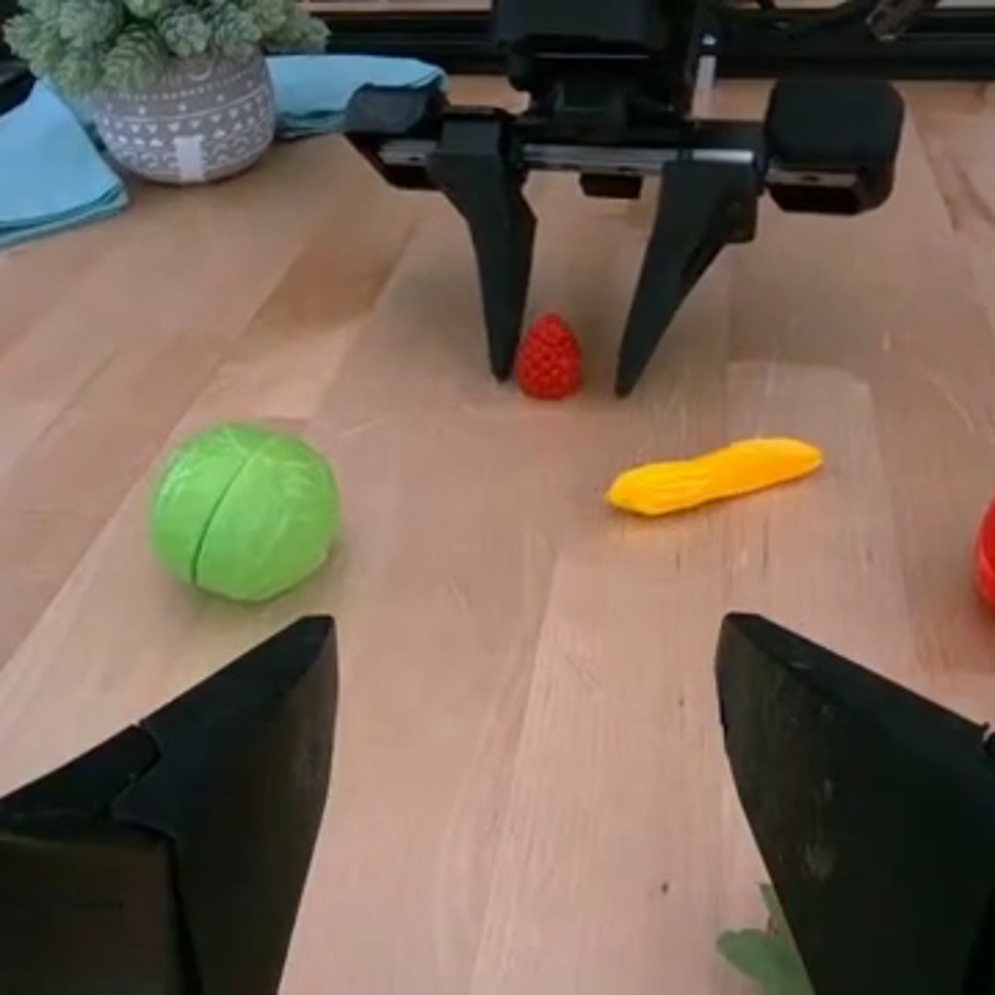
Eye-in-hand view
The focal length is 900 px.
What's the move from fingertips to the berry at (551, 352), per gripper axis? Roughly is fine.
3 centimetres to the right, 0 centimetres up, 21 centimetres forward
